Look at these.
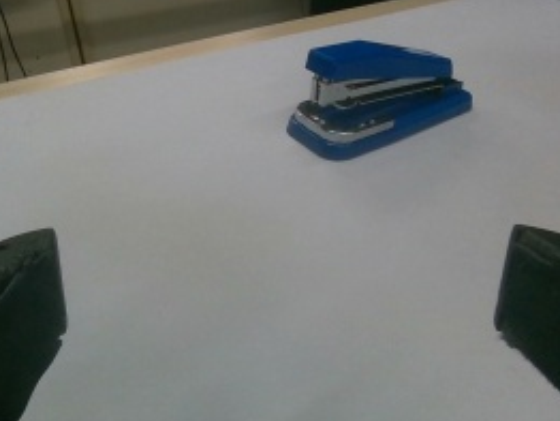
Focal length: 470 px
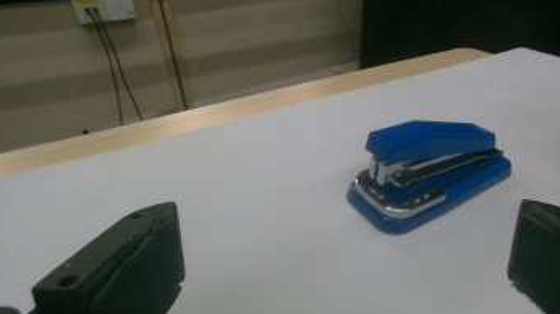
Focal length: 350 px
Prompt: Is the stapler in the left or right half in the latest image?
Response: right

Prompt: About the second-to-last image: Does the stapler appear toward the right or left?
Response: right

